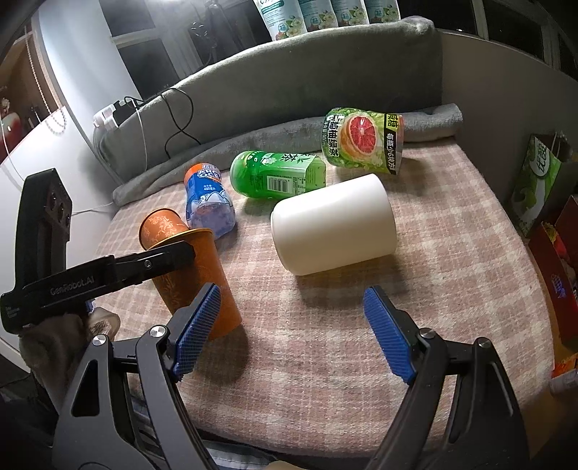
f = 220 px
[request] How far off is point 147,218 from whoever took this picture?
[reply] In camera coordinates, point 147,218 has a depth of 25.3 cm.
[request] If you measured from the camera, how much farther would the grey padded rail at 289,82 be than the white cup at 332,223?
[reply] The grey padded rail at 289,82 is more remote from the camera than the white cup at 332,223 by 15.0 cm.
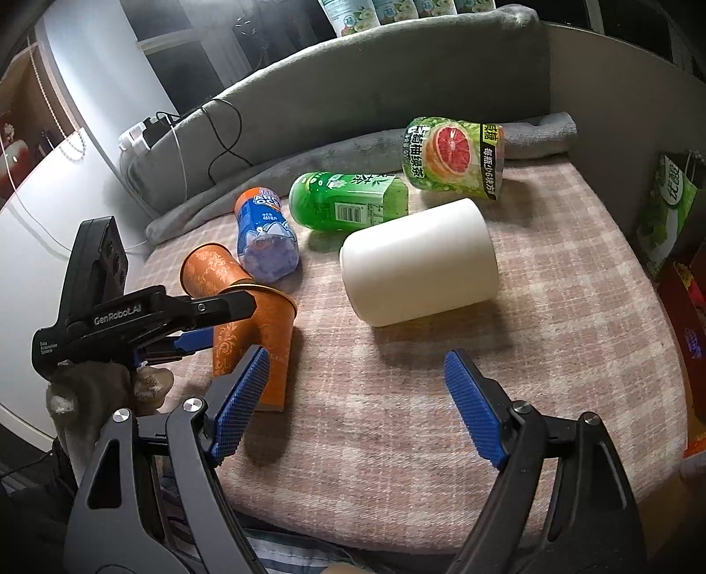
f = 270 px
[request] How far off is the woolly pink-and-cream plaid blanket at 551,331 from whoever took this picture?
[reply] In camera coordinates, the woolly pink-and-cream plaid blanket at 551,331 has a depth of 15.0 cm.
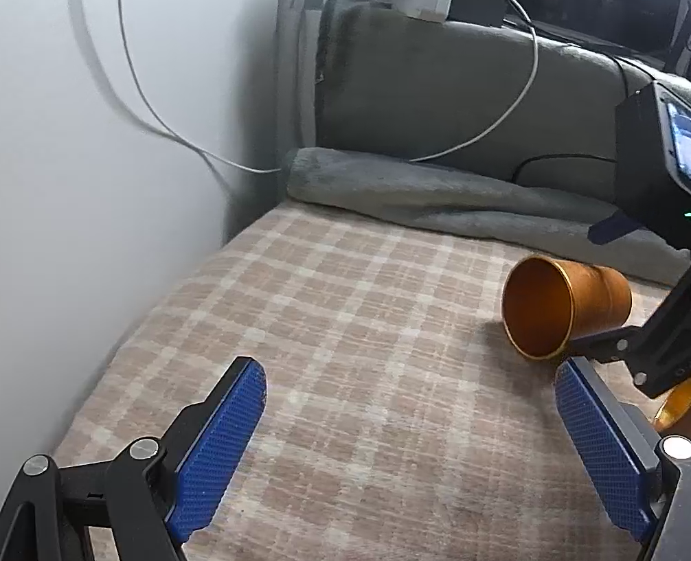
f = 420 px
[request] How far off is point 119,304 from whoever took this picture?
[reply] In camera coordinates, point 119,304 has a depth of 31.0 cm.
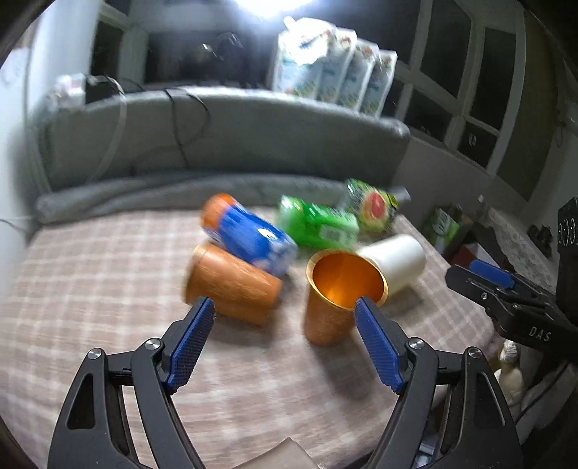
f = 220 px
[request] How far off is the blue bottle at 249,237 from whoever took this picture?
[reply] In camera coordinates, the blue bottle at 249,237 has a depth of 24.5 cm.
